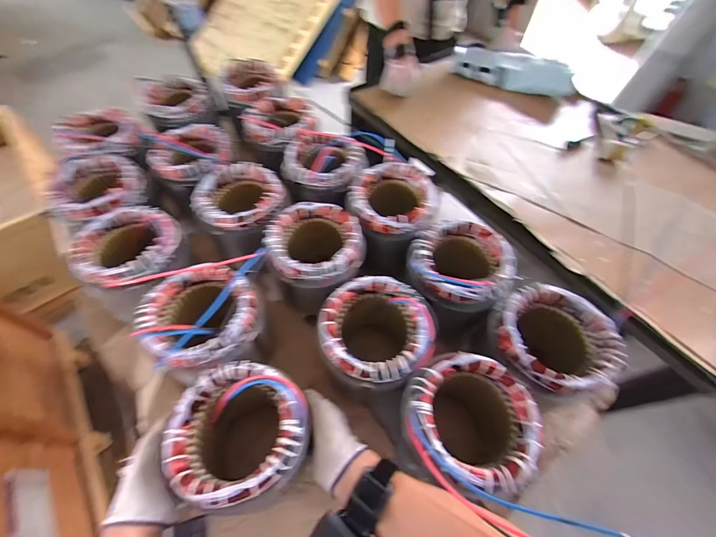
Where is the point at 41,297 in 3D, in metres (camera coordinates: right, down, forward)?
(-1.318, 0.120, 1.325)

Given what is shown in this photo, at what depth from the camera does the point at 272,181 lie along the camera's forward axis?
1.879ft

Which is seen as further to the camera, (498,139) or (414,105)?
(414,105)

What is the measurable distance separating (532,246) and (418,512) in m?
0.598

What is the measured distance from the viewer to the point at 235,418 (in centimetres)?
48.3

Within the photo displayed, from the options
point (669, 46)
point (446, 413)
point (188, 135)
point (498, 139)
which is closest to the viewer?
point (446, 413)

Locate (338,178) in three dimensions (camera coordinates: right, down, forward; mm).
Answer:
(-35, -163, 578)

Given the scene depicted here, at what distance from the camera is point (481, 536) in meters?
0.278

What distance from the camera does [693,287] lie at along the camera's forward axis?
0.659 m

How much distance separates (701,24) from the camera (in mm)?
1793

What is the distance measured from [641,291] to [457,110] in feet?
2.273

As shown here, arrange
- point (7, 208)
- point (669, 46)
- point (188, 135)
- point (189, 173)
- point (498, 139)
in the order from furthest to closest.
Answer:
point (669, 46) > point (7, 208) > point (498, 139) > point (188, 135) > point (189, 173)

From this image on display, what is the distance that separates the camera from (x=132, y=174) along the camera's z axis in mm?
582

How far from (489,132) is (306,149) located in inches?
22.86

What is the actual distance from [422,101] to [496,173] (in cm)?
38.2

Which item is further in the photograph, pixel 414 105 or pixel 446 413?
pixel 414 105

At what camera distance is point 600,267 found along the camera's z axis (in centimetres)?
70.2

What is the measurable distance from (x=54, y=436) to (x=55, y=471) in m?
0.095

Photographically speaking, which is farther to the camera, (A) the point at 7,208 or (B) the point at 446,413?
(A) the point at 7,208

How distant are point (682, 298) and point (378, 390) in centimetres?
69.2

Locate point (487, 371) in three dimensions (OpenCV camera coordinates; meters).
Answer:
(0.161, 0.128, 0.399)

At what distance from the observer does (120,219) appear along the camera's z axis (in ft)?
1.734

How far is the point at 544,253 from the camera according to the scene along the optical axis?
693mm
